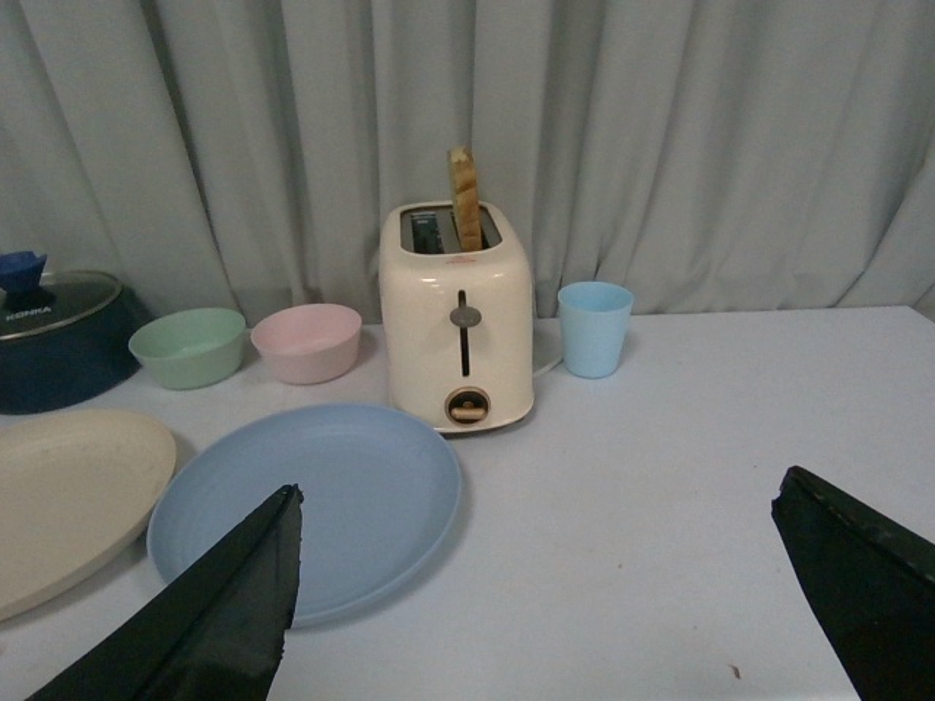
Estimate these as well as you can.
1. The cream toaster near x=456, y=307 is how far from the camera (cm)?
46.4 centimetres.
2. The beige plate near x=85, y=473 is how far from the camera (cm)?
49.7 centimetres.
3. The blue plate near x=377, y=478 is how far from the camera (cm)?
48.9 centimetres.
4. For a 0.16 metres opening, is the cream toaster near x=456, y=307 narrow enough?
Yes.
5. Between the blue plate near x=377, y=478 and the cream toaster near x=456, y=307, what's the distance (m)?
0.158 metres.
